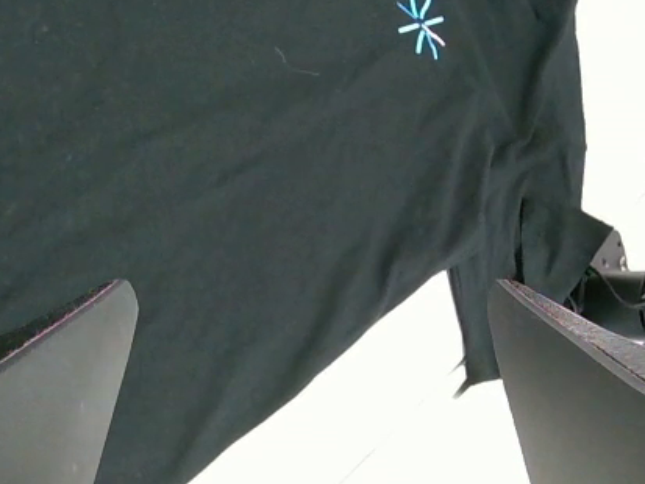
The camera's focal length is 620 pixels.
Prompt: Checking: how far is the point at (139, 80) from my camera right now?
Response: Roughly 28.9 cm from the viewpoint.

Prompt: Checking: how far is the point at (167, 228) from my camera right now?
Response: Roughly 29.8 cm from the viewpoint.

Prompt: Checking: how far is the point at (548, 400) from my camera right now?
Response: Roughly 11.5 cm from the viewpoint.

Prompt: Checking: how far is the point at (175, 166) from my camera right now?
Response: Roughly 30.1 cm from the viewpoint.

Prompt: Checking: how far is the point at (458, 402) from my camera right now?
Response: Roughly 45.2 cm from the viewpoint.

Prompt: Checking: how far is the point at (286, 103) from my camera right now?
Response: Roughly 34.7 cm from the viewpoint.

